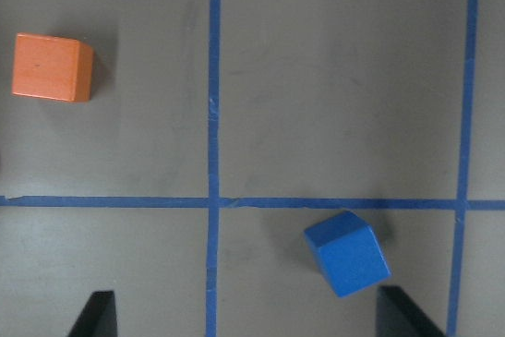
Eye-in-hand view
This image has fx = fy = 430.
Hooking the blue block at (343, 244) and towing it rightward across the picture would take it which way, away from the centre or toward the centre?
Away from the centre.

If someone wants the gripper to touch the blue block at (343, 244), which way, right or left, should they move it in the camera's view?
Right.

